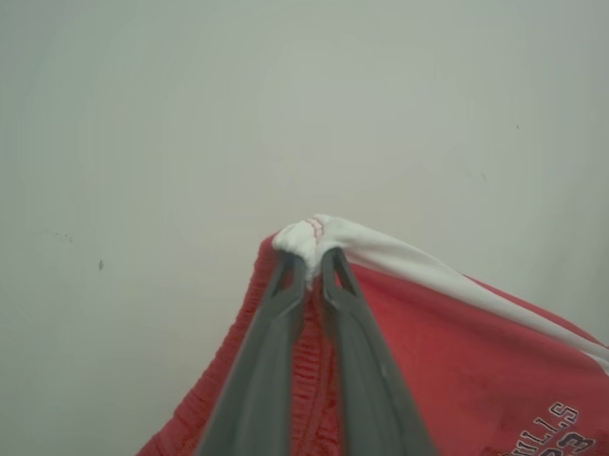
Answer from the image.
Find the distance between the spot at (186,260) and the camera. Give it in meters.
About 0.329 m

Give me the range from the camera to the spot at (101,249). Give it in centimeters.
About 25.8 cm

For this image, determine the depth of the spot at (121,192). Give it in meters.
About 0.278 m

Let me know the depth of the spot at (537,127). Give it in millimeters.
About 521 mm

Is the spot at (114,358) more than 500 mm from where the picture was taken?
No

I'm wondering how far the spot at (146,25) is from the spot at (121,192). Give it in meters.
About 0.173 m

